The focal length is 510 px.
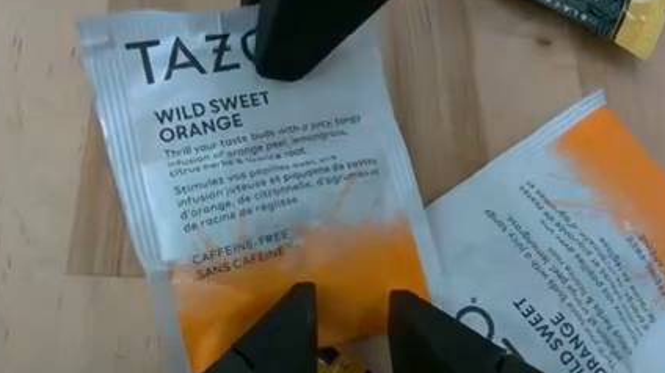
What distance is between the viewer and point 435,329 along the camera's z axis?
0.08 metres

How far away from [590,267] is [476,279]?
0.091 feet

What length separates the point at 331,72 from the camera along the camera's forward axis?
121 mm

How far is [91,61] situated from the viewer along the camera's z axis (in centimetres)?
10.8

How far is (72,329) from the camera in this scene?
9.3 cm

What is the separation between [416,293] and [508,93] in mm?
60

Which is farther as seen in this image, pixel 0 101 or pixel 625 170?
pixel 625 170

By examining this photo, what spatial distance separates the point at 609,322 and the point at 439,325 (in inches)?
1.95

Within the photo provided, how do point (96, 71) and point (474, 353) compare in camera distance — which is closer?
point (474, 353)

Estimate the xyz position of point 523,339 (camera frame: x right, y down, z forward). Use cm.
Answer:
(4.0, 3.2, 10.6)

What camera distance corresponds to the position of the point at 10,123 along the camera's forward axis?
0.10 metres

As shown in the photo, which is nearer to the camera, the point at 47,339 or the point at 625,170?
the point at 47,339

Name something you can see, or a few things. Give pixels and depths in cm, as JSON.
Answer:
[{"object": "orange-and-white tea sachet", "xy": [259, 184], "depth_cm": 10.6}]

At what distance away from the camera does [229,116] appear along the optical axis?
0.11 meters

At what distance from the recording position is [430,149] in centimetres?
12.2

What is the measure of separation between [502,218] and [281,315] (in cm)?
5.7

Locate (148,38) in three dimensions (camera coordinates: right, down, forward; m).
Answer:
(-0.040, -0.032, 0.110)

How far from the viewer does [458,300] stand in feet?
0.35
